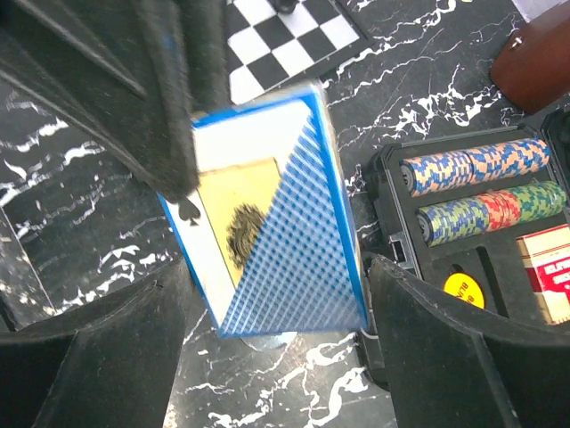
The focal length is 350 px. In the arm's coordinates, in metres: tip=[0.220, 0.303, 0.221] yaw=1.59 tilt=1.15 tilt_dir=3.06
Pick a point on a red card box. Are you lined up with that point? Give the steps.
Red card box: at (548, 267)
Going straight down, the gripper lands at: (281, 264)
Gap right in the image ≈ 0.306 m
Gap up in the image ≈ 0.023 m
Image right, in the arm's axes = (cos(yaw), sin(yaw)) = (cos(1.59), sin(1.59)) = (-0.019, 1.000)
Image up, in the arm's axes = (-sin(yaw), cos(yaw)) = (-1.000, -0.019)
Move = gap right × image right + gap up × image up = 0.306 × (-0.019, 1.000) + 0.023 × (-1.000, -0.019) = (-0.029, 0.306) m
Target = tip + move = (0.220, 0.303) + (-0.029, 0.306) = (0.191, 0.609) m
Length of the move = √((-0.029)² + 0.306²) = 0.307 m
Lined up (within 0.02 m)? 0.307 ≥ 0.02, so no
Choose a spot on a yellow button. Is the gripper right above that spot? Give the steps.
Yellow button: at (462, 287)
Going straight down, the gripper lands at: (281, 264)
Gap right in the image ≈ 0.219 m
Gap up in the image ≈ 0.005 m (measured parallel to the ground, though from here the point appears below the landing spot)
Image right, in the arm's axes = (cos(yaw), sin(yaw)) = (cos(1.59), sin(1.59)) = (-0.019, 1.000)
Image up, in the arm's axes = (-sin(yaw), cos(yaw)) = (-1.000, -0.019)
Move = gap right × image right + gap up × image up = 0.219 × (-0.019, 1.000) + 0.005 × (-1.000, -0.019) = (-0.009, 0.219) m
Target = tip + move = (0.220, 0.303) + (-0.009, 0.219) = (0.211, 0.522) m
Length of the move = √((-0.009)² + 0.219²) = 0.219 m
Lined up (within 0.02 m)? 0.219 ≥ 0.02, so no
